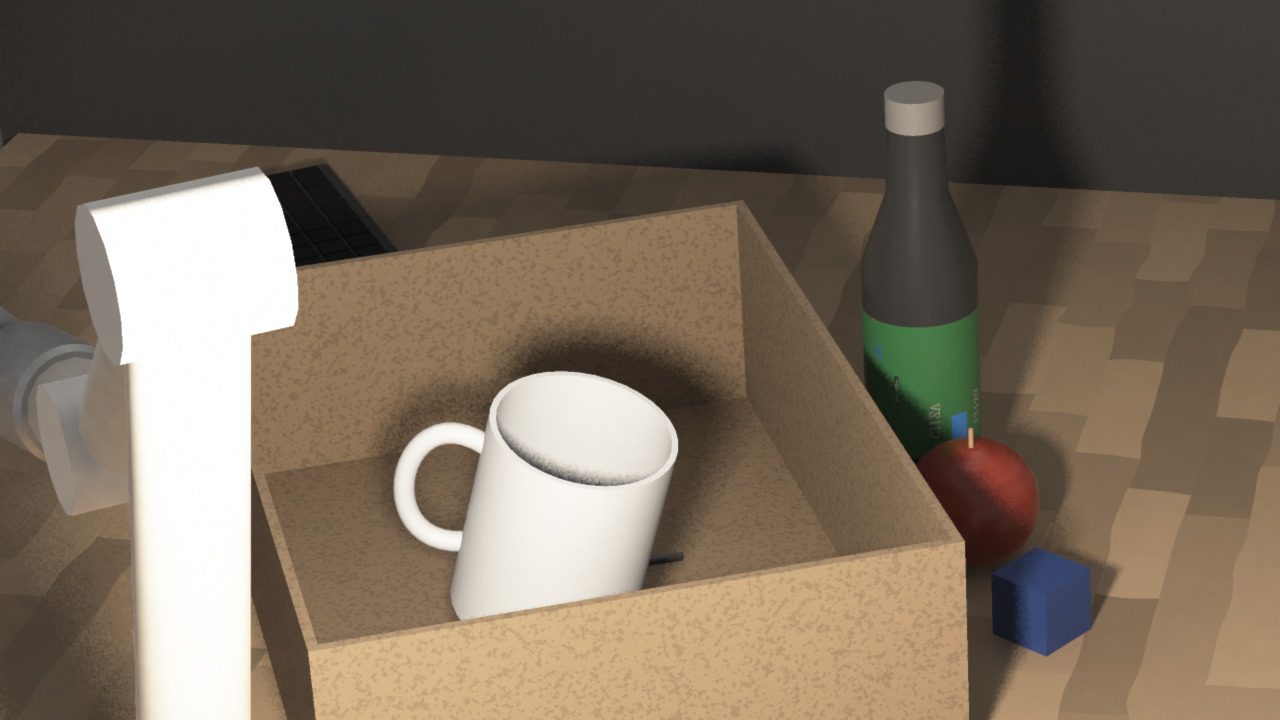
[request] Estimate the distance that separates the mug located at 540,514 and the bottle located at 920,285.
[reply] Close to 0.29 m.
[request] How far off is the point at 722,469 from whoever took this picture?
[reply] Looks like 2.06 m.
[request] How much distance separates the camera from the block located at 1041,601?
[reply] 1.86 m, roughly.
